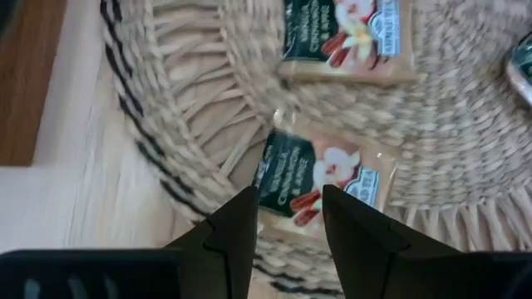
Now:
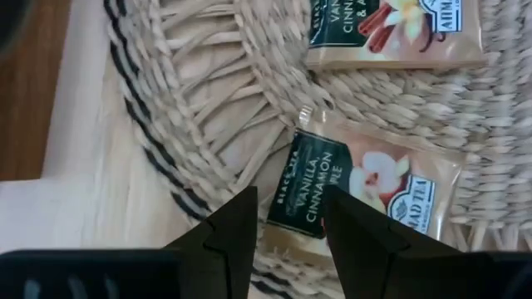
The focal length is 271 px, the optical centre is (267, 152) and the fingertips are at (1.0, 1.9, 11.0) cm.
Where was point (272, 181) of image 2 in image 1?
[250, 170]
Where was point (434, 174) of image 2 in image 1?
[378, 166]
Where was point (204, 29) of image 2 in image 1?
[193, 39]
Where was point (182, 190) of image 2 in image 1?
[170, 178]
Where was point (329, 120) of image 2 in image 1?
[298, 120]
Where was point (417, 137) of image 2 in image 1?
[367, 137]
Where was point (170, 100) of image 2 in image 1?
[161, 99]
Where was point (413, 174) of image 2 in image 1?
[363, 166]
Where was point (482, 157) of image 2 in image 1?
[414, 154]
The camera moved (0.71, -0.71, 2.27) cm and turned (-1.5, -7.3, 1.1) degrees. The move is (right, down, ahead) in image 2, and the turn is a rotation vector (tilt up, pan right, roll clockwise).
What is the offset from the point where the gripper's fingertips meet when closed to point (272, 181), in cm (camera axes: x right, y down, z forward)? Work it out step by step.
Same point in image 1: (250, 170)
Lens distortion: small
With the camera's turn undone = (250, 170) rotated by (1.5, 7.3, -1.1) degrees = (285, 163)
Disparity in y = 163 - 181 = -18 px
Pixels from centre = 163 - 152 = 11 px
Depth = (focal length * move down - pixels from centre * move ahead) / disparity = (271 * (-0.71) - 11 * 2.27) / (-18) = (-192.41 - 24.97) / (-18) = -217.38 / (-18) = 12.1 cm
Right of the camera = (x - centre x) * depth / focal length = (272 - 267) * 12.1 / 271 = 0.2 cm
Down from the camera = (y - centre y) * depth / focal length = (181 - 152) * 12.1 / 271 = 1.3 cm
Offset = (right, down, depth) - fingertips = (0.2, 1.3, 12.1) - (1.0, 1.9, 11.0) = (-0.8, -0.6, 1.1) cm
If I closed now, would that point be between the fingertips? maybe
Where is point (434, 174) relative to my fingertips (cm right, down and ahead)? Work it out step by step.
Same point in image 1: (378, 166)
Lens distortion: small
With the camera's turn undone = (378, 166) rotated by (1.5, 7.3, -1.1) degrees = (421, 157)
Disparity in y = 157 - 174 = -17 px
Pixels from centre = 157 - 152 = 5 px
Depth = (focal length * move down - pixels from centre * move ahead) / disparity = (271 * (-0.71) - 5 * 2.27) / (-17) = (-192.41 - 11.35) / (-17) = -203.76 / (-17) = 12.0 cm
Right of the camera = (x - centre x) * depth / focal length = (434 - 267) * 12.0 / 271 = 7.4 cm
Down from the camera = (y - centre y) * depth / focal length = (174 - 152) * 12.0 / 271 = 1.0 cm
Offset = (right, down, depth) - fingertips = (7.4, 1.0, 12.0) - (1.0, 1.9, 11.0) = (6.4, -0.9, 1.0) cm
If I closed now, would that point be between the fingertips? no
